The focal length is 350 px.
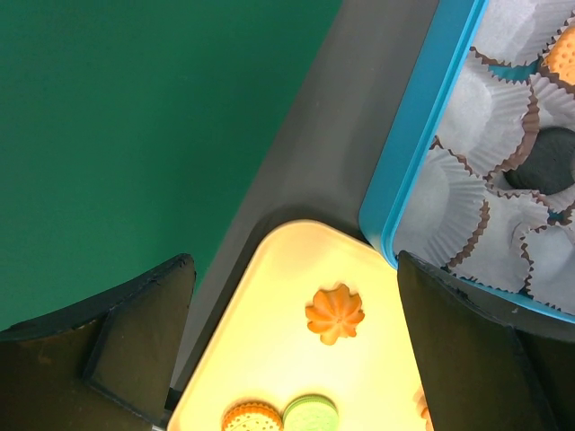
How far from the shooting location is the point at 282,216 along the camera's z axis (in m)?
0.241

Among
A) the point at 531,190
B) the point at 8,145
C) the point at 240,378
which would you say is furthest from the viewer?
the point at 240,378

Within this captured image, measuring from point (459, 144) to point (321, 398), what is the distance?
0.216m

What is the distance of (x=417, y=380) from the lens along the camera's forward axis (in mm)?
278

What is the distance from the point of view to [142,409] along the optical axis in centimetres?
10.0

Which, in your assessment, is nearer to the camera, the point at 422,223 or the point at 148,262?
the point at 148,262

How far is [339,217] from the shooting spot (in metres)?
0.244

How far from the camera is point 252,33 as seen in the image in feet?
0.652

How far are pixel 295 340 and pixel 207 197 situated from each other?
0.127m

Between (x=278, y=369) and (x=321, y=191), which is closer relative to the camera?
(x=321, y=191)

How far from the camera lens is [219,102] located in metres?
0.204

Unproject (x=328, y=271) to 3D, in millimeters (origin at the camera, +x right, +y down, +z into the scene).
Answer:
(26, 40, 250)

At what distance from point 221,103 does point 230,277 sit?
4.65 inches

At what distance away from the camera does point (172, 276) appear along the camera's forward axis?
0.122 m

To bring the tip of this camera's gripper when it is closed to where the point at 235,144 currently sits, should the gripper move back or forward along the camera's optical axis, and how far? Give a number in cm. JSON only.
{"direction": "forward", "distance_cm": 6.1}

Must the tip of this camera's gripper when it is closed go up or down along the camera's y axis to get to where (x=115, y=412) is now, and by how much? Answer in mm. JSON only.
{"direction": "down", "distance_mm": 29}

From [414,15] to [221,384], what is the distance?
290 mm

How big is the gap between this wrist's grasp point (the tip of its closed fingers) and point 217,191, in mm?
87

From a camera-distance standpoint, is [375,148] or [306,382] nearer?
[375,148]

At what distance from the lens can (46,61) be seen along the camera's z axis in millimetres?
190

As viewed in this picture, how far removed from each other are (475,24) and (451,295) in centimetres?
14.0

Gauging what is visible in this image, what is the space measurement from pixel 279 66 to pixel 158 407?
178 millimetres

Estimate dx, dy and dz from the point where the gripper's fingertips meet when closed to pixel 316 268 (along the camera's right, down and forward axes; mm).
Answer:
(16, 18, 100)

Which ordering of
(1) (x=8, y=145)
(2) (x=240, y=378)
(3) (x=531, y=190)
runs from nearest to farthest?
1. (1) (x=8, y=145)
2. (3) (x=531, y=190)
3. (2) (x=240, y=378)

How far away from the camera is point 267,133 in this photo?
0.690 ft

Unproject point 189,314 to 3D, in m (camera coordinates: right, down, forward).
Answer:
(-0.075, 0.071, 0.253)

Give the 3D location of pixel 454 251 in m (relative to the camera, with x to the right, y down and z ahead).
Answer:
(0.105, 0.023, 0.227)
